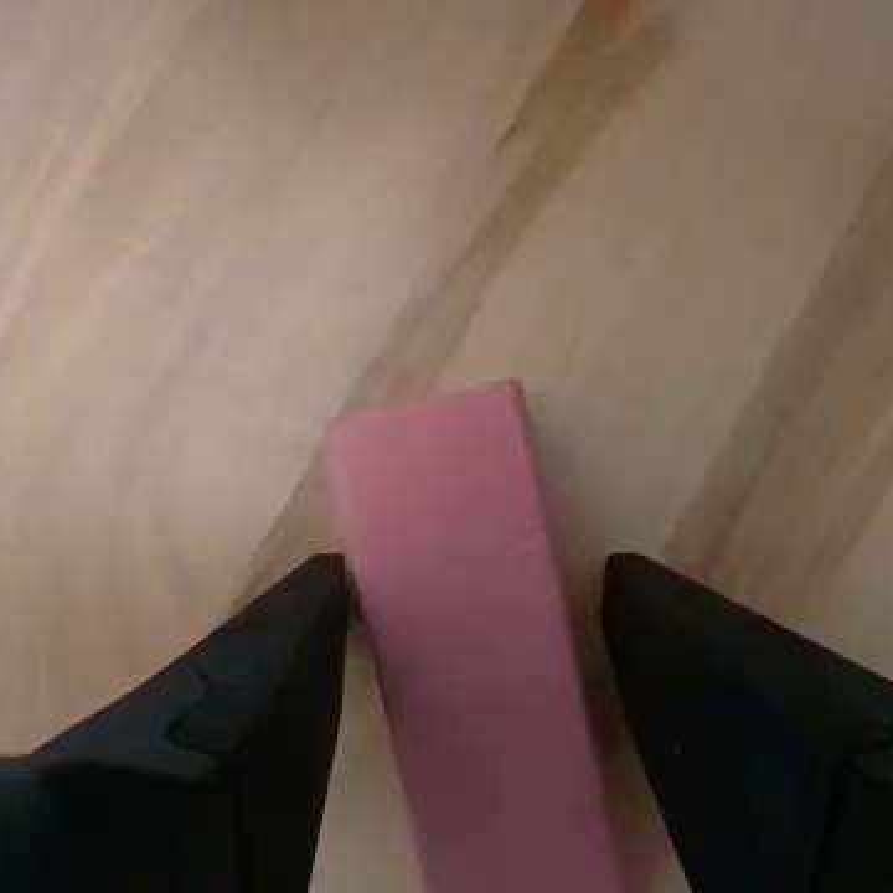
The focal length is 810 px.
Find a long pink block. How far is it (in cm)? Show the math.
Position in the image: (432, 470)
Edges: (380, 675), (569, 636)
Size in pixels = √((569 - 380)² + (675 - 636)²) = 193 px
Physical size ≈ 2.2 cm
Distance = focal length · physical size / size in pixels = 810 · 2.2 / 193 = 9.2 cm
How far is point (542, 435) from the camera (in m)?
0.105
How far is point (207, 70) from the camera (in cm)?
10.8
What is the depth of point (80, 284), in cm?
10.7
